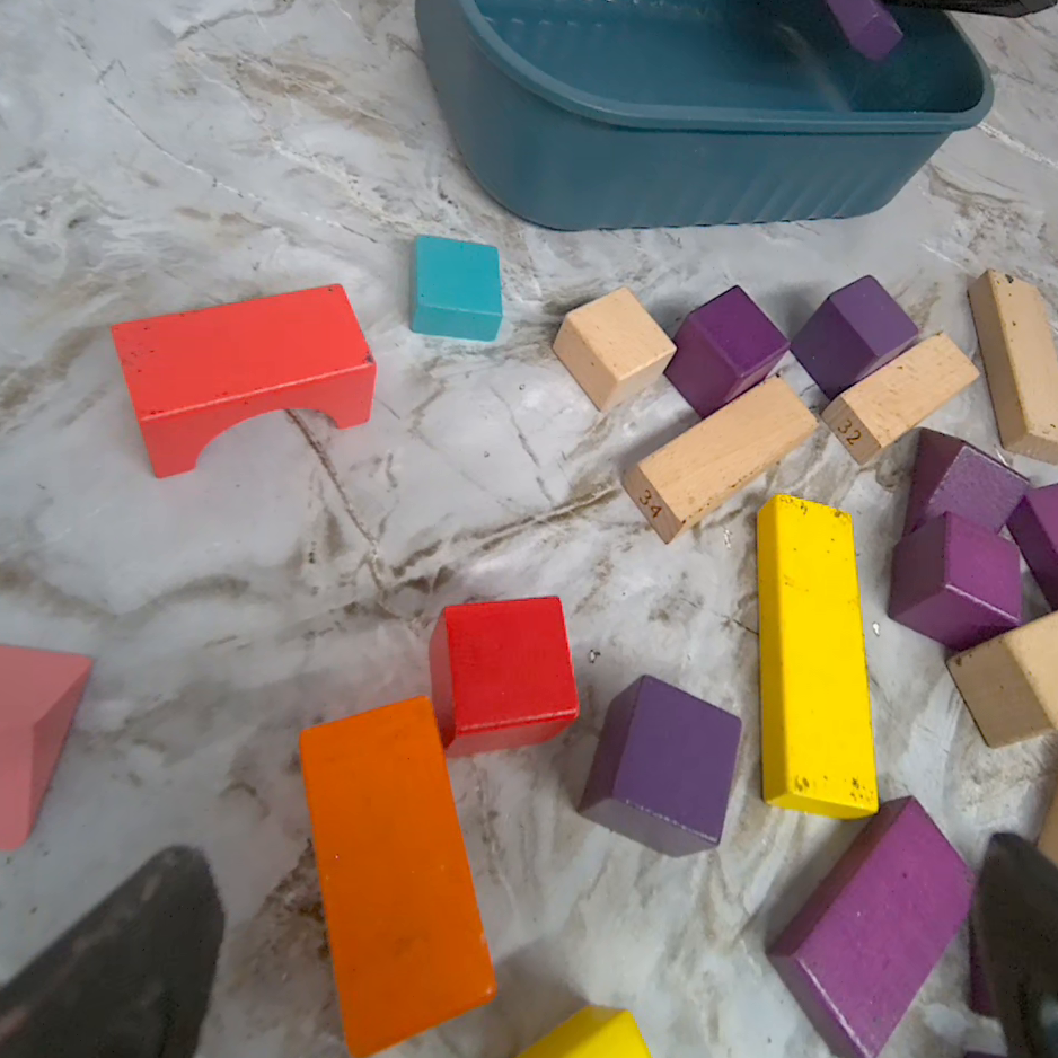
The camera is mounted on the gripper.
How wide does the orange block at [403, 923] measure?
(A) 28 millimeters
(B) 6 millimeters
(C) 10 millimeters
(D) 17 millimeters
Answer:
(A) 28 millimeters
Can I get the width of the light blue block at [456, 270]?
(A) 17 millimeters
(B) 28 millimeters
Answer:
(B) 28 millimeters
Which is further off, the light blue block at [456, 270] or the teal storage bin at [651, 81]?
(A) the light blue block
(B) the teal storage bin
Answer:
(B) the teal storage bin
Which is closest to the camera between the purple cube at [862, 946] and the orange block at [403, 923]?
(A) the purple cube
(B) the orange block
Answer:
(B) the orange block
